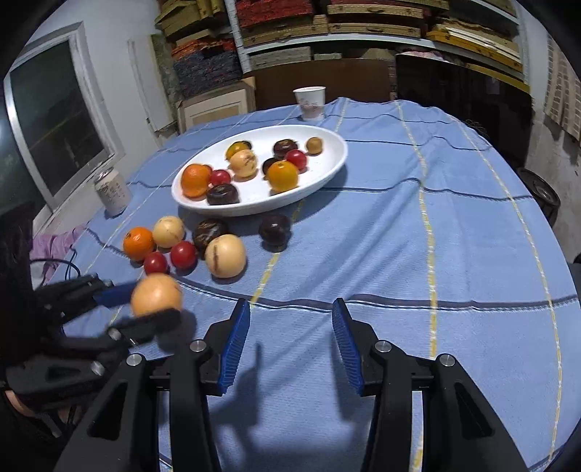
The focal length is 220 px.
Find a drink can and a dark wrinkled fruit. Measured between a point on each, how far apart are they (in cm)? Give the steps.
Drink can: pixel (112, 189), depth ~ 31.4 cm
Dark wrinkled fruit: pixel (275, 227), depth ~ 20.7 cm
Difference across the image ~ 34.2 cm
Depth difference = 31.4 - 20.7 = 10.7 cm
Distance = sqrt(difference across the image**2 + depth difference**2) = sqrt(34.2**2 + 10.7**2) = 35.8 cm
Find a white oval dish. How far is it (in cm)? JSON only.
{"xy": [267, 200], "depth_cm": 20.9}
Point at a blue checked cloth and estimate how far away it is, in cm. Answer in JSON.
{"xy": [464, 240], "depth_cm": 18.0}
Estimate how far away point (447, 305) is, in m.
0.14
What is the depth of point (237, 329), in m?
0.09
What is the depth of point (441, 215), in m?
0.21
